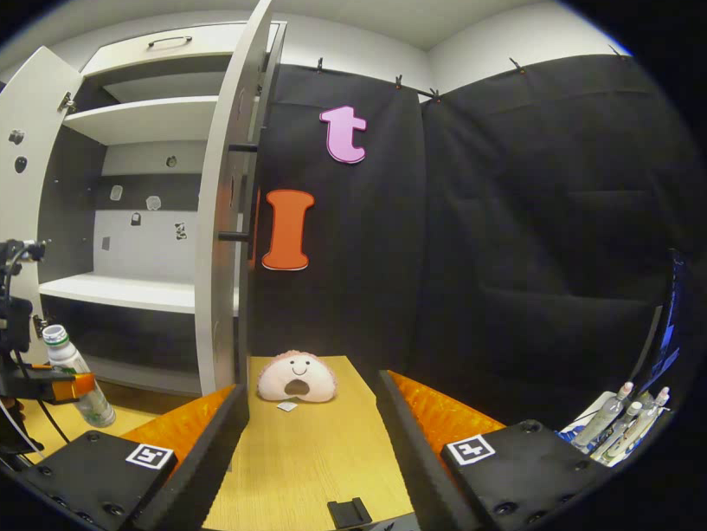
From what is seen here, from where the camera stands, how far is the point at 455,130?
108.4 centimetres

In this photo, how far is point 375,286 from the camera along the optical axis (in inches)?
44.50

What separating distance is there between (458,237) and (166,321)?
1.131m

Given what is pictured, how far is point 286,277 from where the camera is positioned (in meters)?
0.974

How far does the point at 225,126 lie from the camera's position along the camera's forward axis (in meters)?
0.196

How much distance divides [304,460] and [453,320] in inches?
33.05

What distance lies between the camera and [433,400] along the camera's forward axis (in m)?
0.112

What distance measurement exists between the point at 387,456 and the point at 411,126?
139.2 cm

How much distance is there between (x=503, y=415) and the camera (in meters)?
0.809

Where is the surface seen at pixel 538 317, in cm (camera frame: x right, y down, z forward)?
(64.9, 19.6, 79.2)

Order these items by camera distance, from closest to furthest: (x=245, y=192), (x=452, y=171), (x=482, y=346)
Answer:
(x=245, y=192) < (x=482, y=346) < (x=452, y=171)

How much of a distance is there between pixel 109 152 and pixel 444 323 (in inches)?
56.62

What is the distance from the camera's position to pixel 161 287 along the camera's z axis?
0.561 meters

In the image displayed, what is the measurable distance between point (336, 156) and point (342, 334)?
31.65 inches

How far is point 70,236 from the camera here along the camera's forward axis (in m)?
0.448

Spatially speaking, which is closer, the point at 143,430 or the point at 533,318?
the point at 143,430

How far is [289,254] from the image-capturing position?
3.170 feet

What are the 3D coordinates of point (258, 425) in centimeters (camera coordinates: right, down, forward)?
(-20.9, 43.8, 53.4)

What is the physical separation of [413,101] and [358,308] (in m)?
1.158

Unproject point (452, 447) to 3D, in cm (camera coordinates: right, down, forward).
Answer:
(3.6, 6.6, 6.9)

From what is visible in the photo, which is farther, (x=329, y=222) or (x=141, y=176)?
(x=329, y=222)

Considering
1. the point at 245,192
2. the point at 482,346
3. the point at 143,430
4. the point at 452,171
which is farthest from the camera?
the point at 452,171

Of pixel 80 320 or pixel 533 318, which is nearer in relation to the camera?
pixel 80 320
